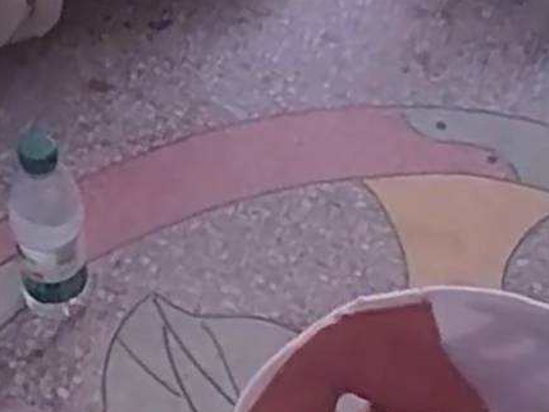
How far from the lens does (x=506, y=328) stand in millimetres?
414

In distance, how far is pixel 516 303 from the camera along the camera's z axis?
399mm

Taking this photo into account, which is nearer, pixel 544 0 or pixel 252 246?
pixel 252 246

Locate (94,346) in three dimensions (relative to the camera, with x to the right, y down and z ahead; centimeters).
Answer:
(-17.6, 13.7, 88.3)

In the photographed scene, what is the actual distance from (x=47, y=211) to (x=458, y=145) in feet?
1.695

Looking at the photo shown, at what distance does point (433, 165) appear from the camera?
1.063 metres

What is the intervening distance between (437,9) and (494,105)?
0.605 feet

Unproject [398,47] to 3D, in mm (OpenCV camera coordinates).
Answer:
(161, -205, 1187)

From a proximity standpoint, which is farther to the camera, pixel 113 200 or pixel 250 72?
pixel 250 72

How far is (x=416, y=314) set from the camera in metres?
0.427

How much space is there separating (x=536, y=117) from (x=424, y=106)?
0.139 meters

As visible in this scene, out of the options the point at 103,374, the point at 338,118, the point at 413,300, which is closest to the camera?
the point at 413,300

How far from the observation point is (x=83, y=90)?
109.9cm

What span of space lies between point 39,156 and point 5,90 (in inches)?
15.35

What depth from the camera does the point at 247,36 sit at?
1181 mm

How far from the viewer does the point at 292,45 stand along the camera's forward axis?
1199mm

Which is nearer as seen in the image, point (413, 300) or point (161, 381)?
point (413, 300)

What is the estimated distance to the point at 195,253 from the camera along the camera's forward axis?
0.961 m

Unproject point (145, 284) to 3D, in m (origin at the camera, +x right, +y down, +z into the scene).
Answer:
(-0.133, 0.081, 0.931)

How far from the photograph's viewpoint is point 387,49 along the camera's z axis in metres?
1.186

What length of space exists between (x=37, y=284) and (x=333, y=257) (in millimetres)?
309

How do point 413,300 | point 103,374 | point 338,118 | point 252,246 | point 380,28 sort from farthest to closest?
point 380,28 > point 338,118 > point 252,246 > point 103,374 > point 413,300

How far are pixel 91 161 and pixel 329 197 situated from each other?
0.900 feet
